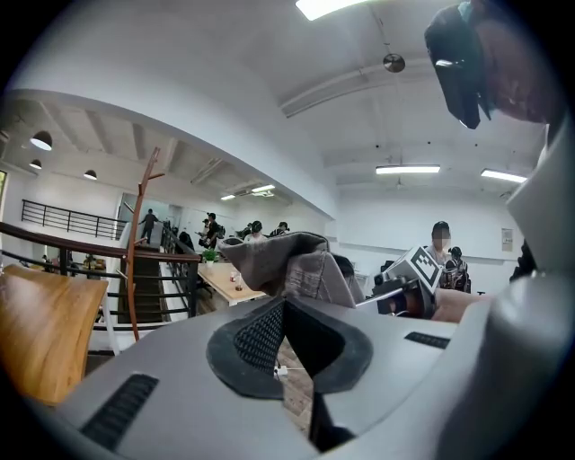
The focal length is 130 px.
Query: From this vantage point, how far off is the point at column 256, row 339? Answer in a sentence.
Result: I'd say 6.6 centimetres.
Query: Range to the point at column 303, row 290? Answer in a sentence.
Result: I'd say 10.9 centimetres.
Query: Say the depth of the point at column 267, row 299. Answer in a sentence.
Result: It's about 9.4 centimetres away.
Query: From where this photo was taken, how far away is the point at column 300, row 292? Tell me briefly.
Result: 11.0 centimetres from the camera.
Query: the depth at the point at column 412, row 251? Tell me briefly.
Result: Approximately 18.0 centimetres.
Query: How much distance separates the camera from the point at column 299, row 283? Tell me briefly.
Result: Approximately 11.1 centimetres.
